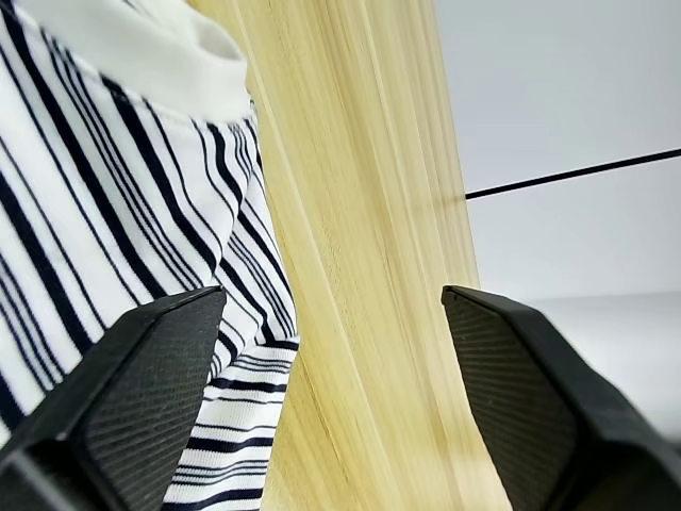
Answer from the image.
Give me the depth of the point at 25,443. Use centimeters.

4 cm, roughly.

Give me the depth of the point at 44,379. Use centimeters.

7 cm, roughly.

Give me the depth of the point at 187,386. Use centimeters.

8 cm, roughly.

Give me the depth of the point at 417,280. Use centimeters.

38 cm, roughly.

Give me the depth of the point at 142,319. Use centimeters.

7 cm, roughly.

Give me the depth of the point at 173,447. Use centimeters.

7 cm, roughly.

